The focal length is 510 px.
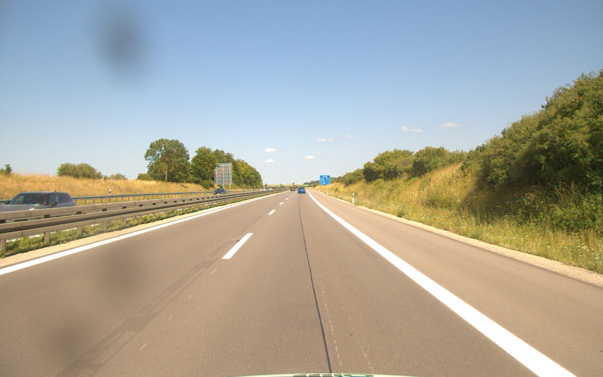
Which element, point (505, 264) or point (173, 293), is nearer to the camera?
point (173, 293)

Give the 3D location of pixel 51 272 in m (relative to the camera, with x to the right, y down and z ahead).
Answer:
(-4.47, 1.45, 8.90)

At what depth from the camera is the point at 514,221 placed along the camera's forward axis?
60.4ft

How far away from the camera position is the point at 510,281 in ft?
28.3

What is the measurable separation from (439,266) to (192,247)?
6189mm

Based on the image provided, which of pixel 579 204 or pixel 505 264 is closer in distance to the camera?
pixel 505 264

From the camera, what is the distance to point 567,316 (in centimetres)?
625

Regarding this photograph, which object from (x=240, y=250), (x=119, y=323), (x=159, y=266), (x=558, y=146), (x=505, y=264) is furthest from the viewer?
(x=558, y=146)

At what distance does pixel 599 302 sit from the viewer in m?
7.09

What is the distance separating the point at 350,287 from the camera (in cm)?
791

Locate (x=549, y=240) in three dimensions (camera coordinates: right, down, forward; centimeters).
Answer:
(719, 154, 1500)

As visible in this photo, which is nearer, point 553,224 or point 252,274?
point 252,274

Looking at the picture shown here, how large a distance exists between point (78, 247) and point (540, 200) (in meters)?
15.2

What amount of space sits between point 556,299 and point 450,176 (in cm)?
2441

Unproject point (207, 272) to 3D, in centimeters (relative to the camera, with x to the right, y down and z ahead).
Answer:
(-178, 149, 912)

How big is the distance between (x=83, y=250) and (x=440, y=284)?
8.34 m

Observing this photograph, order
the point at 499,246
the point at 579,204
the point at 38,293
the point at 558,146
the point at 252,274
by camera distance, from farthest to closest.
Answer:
the point at 558,146 → the point at 579,204 → the point at 499,246 → the point at 252,274 → the point at 38,293

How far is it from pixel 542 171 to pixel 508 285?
12461 millimetres

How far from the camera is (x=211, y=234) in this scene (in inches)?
643

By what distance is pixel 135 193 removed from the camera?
2811 inches

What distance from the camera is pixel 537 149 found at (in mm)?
18045

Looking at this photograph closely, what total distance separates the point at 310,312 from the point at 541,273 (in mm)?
5406

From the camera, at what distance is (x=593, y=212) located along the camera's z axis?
1448 centimetres
